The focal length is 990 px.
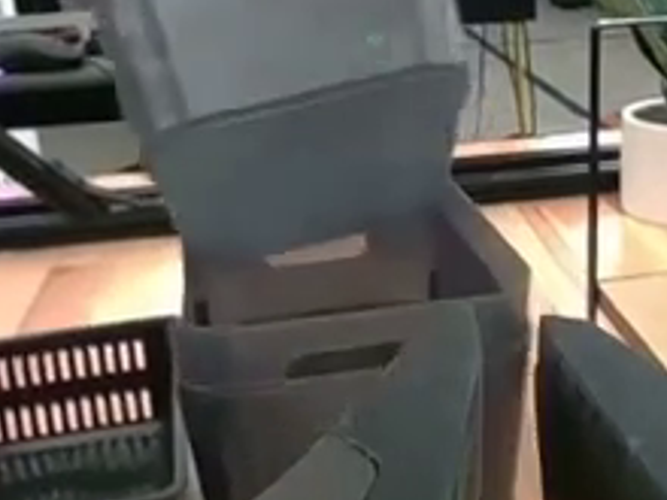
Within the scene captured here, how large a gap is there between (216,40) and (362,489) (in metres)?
0.306

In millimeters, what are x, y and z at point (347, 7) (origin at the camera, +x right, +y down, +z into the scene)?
(5, -90, 361)

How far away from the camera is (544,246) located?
676 mm

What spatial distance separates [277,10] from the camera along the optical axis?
0.358 meters

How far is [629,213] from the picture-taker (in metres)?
0.730

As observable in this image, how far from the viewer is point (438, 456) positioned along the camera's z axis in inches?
2.82

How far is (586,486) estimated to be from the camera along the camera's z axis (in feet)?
0.283

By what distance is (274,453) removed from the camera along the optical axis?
37.0 cm

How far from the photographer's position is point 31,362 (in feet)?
1.568

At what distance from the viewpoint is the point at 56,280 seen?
678 millimetres

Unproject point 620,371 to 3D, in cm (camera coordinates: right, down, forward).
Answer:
(2.5, 1.1, 8.6)

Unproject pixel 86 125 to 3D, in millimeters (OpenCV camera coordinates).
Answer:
(-261, -134, 1070)

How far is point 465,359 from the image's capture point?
0.090 m
